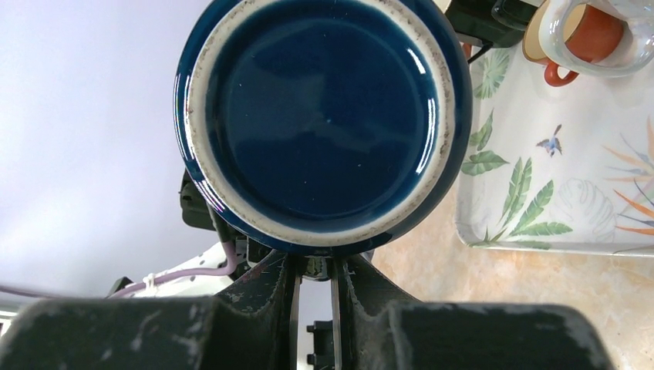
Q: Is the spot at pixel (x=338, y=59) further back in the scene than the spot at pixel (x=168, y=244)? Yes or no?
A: no
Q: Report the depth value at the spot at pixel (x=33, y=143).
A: around 620 millimetres
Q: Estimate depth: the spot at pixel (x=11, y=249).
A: around 668 millimetres
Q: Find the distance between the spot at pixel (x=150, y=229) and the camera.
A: around 696 millimetres
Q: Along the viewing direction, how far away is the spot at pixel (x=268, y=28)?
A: around 85 millimetres
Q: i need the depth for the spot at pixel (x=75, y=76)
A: around 599 millimetres
